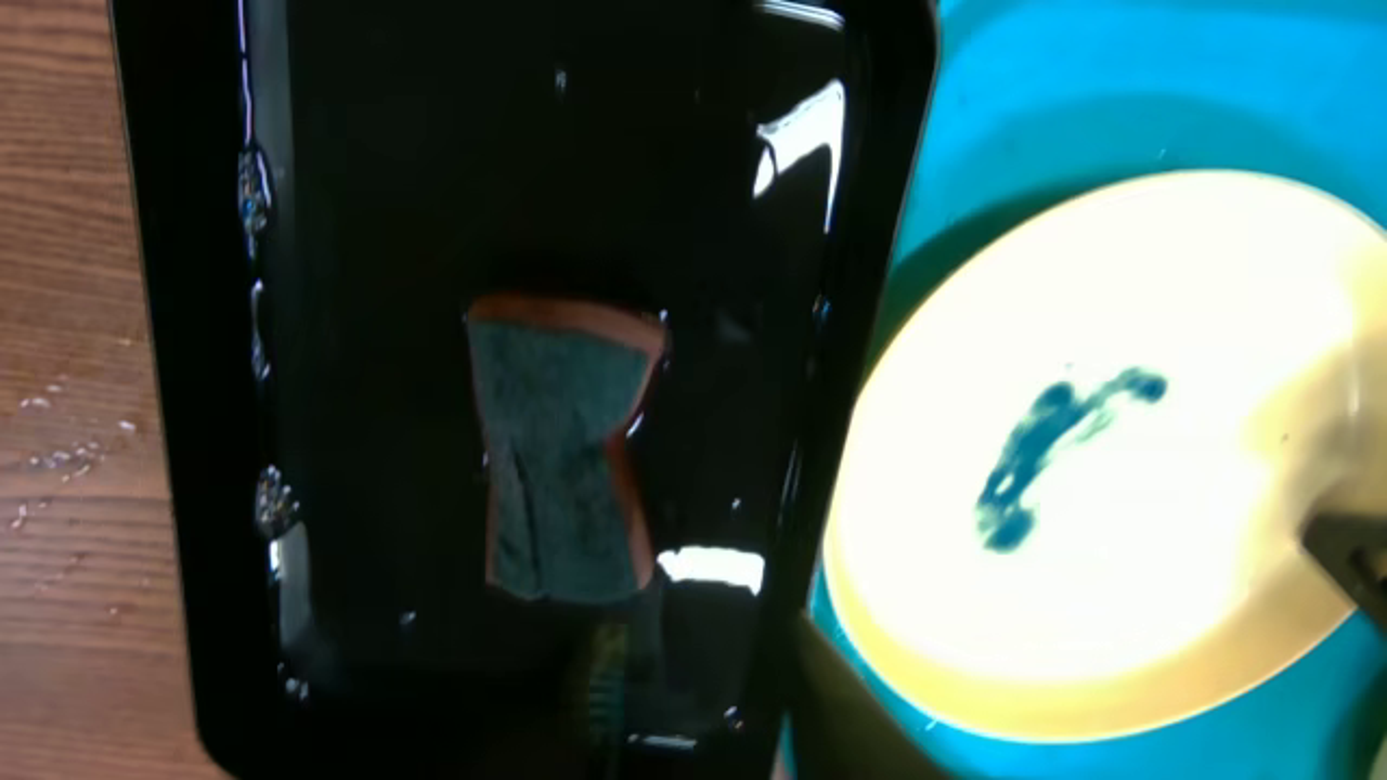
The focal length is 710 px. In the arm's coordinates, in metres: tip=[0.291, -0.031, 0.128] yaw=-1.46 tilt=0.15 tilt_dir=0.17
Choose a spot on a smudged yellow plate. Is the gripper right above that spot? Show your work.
Smudged yellow plate: pixel (1084, 436)
Where the gripper would land: (699, 371)
Gap right in the picture: about 0.124 m
Gap up in the picture: about -0.021 m
Picture right, in the arm's axes = (cos(yaw), sin(yaw)) = (cos(-1.46), sin(-1.46)) = (0.111, -0.994)
Picture up, in the arm's axes = (-sin(yaw), cos(yaw)) = (0.994, 0.111)
Move = gap right * picture right + gap up * picture up = 0.124 * (0.111, -0.994) + (-0.021) * (0.994, 0.111) = (-0.007, -0.126) m
Target = tip + move = (0.291, -0.031) + (-0.007, -0.126) = (0.284, -0.157) m
Distance to move = sqrt((-0.007)^2 + (-0.126)^2) = 0.126 m
Lined up (within 0.02 m)? 0.126 >= 0.02, so no
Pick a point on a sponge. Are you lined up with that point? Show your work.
Sponge: pixel (566, 482)
Where the gripper would land: (699, 371)
Gap right in the picture: about -0.038 m
Gap up in the picture: about -0.029 m
Picture right, in the arm's axes = (cos(yaw), sin(yaw)) = (cos(-1.46), sin(-1.46)) = (0.111, -0.994)
Picture up, in the arm's axes = (-sin(yaw), cos(yaw)) = (0.994, 0.111)
Move = gap right * picture right + gap up * picture up = -0.038 * (0.111, -0.994) + (-0.029) * (0.994, 0.111) = (-0.033, 0.035) m
Target = tip + move = (0.291, -0.031) + (-0.033, 0.035) = (0.258, 0.004) m
Distance to move = sqrt((-0.033)^2 + 0.035^2) = 0.048 m
Lined up (within 0.02 m)? 0.048 >= 0.02, so no
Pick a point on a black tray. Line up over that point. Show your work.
Black tray: pixel (350, 326)
Where the gripper would land: (699, 371)
Gap right in the picture: about -0.109 m
Gap up in the picture: about 0.013 m
Picture right, in the arm's axes = (cos(yaw), sin(yaw)) = (cos(-1.46), sin(-1.46)) = (0.111, -0.994)
Picture up, in the arm's axes = (-sin(yaw), cos(yaw)) = (0.994, 0.111)
Move = gap right * picture right + gap up * picture up = -0.109 * (0.111, -0.994) + 0.013 * (0.994, 0.111) = (0.001, 0.110) m
Target = tip + move = (0.291, -0.031) + (0.001, 0.110) = (0.292, 0.079) m
Distance to move = sqrt(0.001^2 + 0.110^2) = 0.110 m
Lined up to begin with (within 0.02 m)? 0.110 >= 0.02, so no
